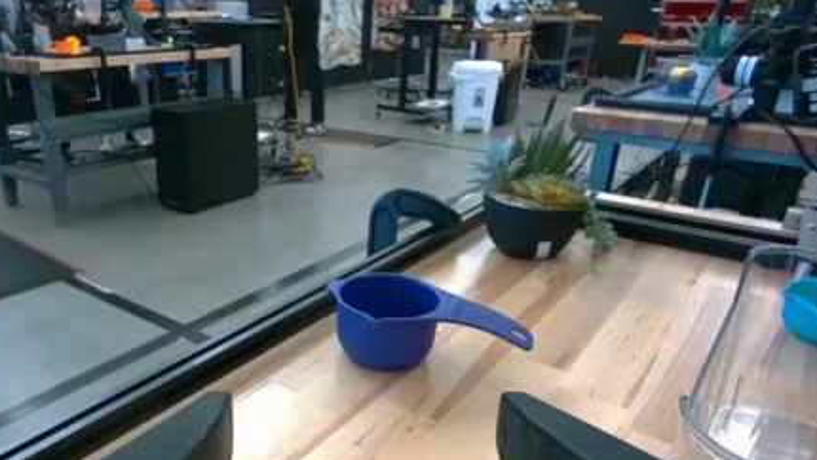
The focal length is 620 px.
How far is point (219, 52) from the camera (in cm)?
391.1
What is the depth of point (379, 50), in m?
6.51
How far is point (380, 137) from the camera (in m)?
5.78
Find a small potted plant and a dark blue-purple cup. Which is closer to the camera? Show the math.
Small potted plant: pixel (538, 206), depth ≈ 59.7 cm
Dark blue-purple cup: pixel (392, 301), depth ≈ 47.2 cm
Compare the depths: 47.2 < 59.7
Closer to the camera: dark blue-purple cup
